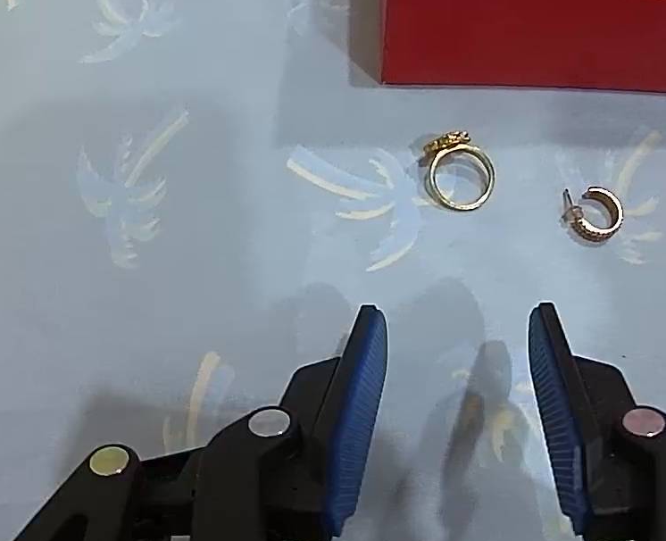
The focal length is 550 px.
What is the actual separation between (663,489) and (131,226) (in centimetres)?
15.3

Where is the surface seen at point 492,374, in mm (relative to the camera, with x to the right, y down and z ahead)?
(42, 29, 143)

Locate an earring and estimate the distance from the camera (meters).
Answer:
(595, 211), 0.159 meters

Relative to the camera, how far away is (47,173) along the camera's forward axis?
17.0 cm

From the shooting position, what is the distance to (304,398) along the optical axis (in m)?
0.097

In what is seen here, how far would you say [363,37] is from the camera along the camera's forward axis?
18.8 cm

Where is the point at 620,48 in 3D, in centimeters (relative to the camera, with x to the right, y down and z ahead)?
(9.3, -7.2, 15.1)

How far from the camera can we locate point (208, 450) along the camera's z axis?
0.267 ft

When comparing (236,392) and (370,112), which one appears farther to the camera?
(370,112)

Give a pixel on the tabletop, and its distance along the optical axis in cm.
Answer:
(97,291), 15.5 cm

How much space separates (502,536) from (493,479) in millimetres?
16

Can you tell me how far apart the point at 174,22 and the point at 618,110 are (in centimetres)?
17.3

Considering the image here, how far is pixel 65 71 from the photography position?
0.187 meters

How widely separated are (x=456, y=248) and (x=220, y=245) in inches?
2.71

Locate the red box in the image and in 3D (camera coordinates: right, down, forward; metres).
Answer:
[597, 38], at (0.083, -0.073, 0.148)

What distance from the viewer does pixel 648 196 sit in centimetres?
16.0

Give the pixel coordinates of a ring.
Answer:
(459, 177)

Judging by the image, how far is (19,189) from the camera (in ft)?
0.552

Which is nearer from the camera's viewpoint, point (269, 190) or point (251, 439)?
point (251, 439)

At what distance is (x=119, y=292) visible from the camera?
0.508 feet

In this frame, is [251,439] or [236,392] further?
[236,392]
